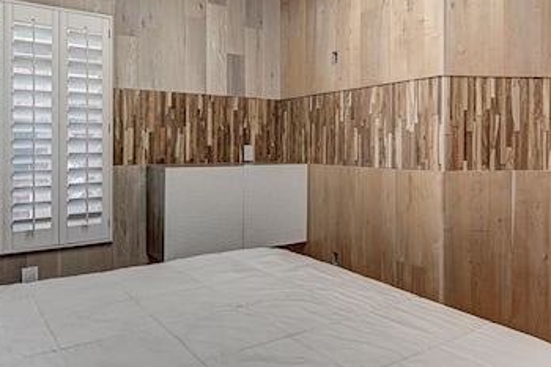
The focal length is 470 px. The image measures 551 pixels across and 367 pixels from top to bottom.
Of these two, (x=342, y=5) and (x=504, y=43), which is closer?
(x=504, y=43)

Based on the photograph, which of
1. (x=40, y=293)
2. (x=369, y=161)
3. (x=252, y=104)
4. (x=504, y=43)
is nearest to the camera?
(x=40, y=293)

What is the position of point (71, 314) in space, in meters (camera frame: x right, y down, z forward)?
(-0.69, 0.43, 1.64)

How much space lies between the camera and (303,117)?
12.5 feet

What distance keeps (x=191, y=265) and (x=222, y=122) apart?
5.71 feet

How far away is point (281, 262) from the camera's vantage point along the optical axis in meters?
2.29

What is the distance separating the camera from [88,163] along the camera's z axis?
3.08m

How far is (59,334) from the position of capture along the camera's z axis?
4.82ft

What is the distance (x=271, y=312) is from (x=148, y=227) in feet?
6.44

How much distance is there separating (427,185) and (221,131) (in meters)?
1.73

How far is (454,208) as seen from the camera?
269cm

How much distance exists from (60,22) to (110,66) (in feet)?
1.30

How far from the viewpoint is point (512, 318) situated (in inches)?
109

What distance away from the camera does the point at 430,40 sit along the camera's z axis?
2672 millimetres

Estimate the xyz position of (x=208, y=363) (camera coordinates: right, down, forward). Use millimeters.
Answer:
(-172, 462, 1260)

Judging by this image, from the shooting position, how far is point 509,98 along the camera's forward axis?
2.66 metres

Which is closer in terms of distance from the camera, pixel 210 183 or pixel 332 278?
pixel 332 278

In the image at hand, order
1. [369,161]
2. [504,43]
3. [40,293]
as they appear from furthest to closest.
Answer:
[369,161]
[504,43]
[40,293]

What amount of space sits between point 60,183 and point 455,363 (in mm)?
2571

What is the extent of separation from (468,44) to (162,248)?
90.0 inches

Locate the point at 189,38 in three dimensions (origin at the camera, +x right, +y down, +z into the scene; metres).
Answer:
(-0.65, -1.11, 3.51)

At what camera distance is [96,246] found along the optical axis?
10.5ft
